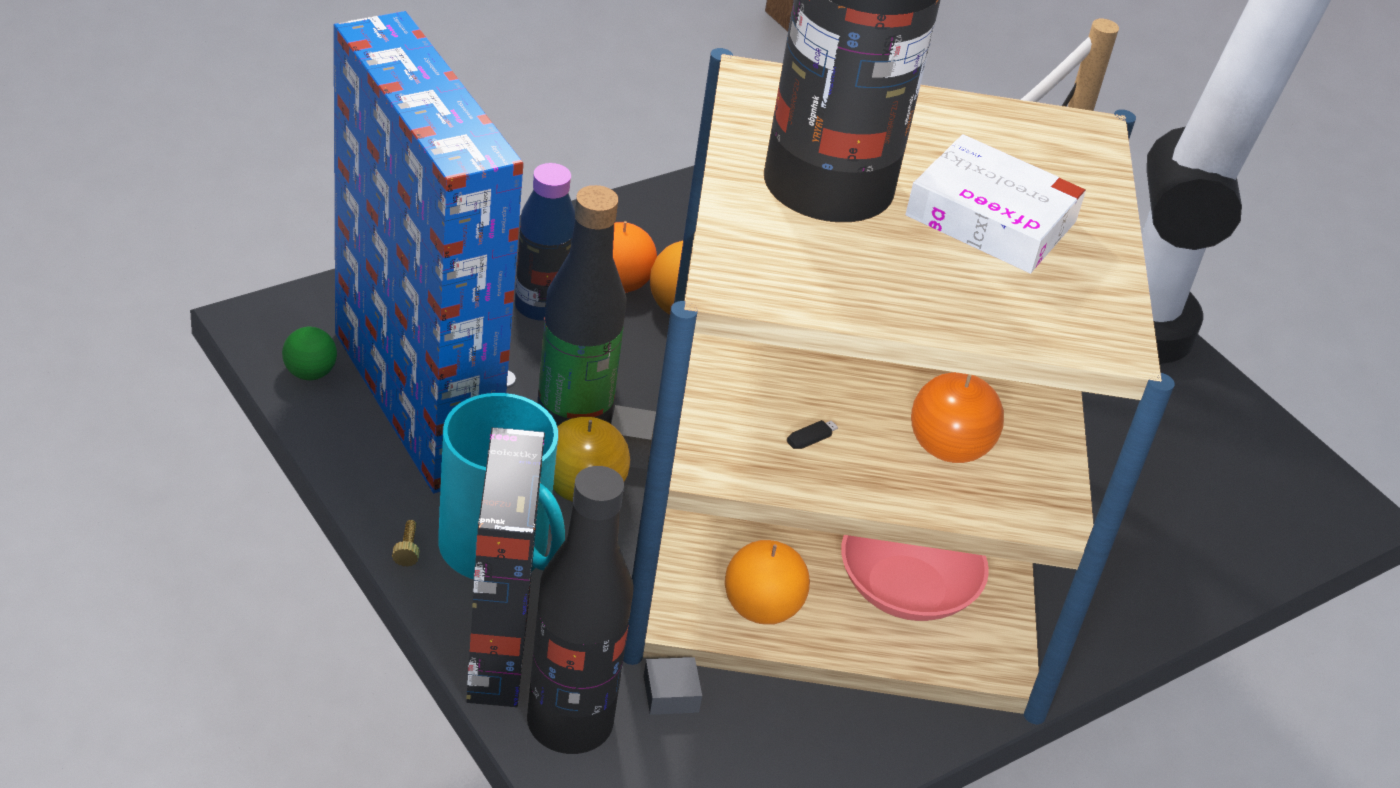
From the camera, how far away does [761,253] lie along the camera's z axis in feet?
4.00

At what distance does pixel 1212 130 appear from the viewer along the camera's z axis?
1.56 m

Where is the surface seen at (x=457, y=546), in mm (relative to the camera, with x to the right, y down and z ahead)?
(-176, 110, 1406)

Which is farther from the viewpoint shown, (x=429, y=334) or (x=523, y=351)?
(x=523, y=351)

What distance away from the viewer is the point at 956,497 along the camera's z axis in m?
1.30

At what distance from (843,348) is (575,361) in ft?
1.10

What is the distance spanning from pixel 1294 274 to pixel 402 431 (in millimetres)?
1817

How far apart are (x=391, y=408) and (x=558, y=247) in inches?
7.76

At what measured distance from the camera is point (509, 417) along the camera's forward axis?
1415mm

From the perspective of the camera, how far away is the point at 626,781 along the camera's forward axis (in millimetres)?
1304

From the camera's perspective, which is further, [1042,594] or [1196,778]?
[1196,778]

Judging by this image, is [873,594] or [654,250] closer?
[873,594]

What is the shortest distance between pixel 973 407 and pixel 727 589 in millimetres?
229

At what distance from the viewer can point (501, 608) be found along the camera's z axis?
1.27 m

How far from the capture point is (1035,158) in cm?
133.3

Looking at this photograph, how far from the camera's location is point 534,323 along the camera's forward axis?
163.9cm

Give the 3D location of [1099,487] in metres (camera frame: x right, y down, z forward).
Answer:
(0.324, 0.076, 1.574)
